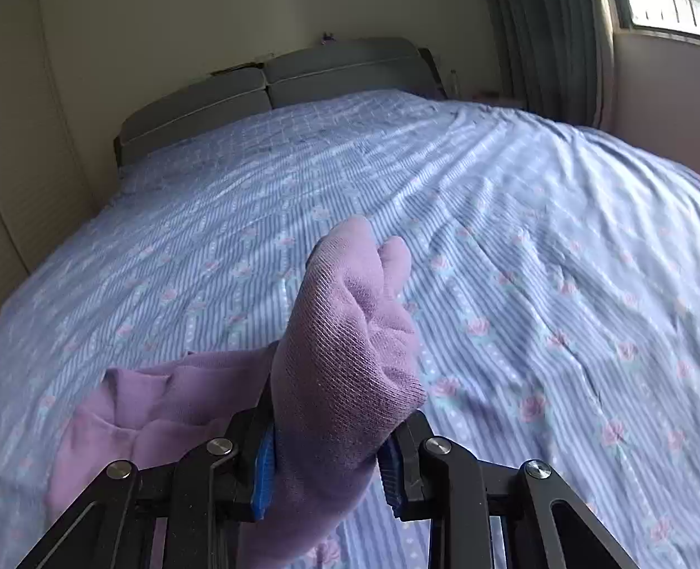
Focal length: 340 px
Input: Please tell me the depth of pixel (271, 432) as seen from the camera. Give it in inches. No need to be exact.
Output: 3 in
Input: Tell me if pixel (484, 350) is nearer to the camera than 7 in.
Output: No
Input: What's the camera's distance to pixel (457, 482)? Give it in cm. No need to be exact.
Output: 6 cm
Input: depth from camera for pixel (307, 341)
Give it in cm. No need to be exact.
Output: 9 cm
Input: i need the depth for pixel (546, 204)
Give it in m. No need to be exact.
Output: 0.39 m
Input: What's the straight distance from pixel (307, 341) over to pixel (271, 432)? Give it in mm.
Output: 28 mm
